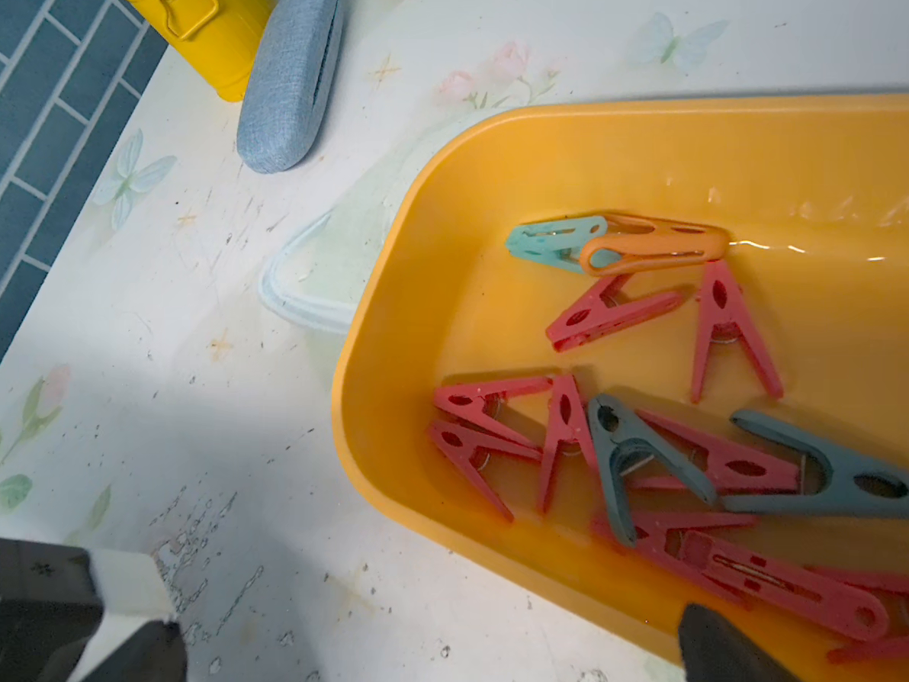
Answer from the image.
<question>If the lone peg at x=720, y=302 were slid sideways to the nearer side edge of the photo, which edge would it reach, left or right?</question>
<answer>right</answer>
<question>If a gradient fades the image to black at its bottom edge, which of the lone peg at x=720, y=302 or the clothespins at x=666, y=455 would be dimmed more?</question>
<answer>the clothespins</answer>
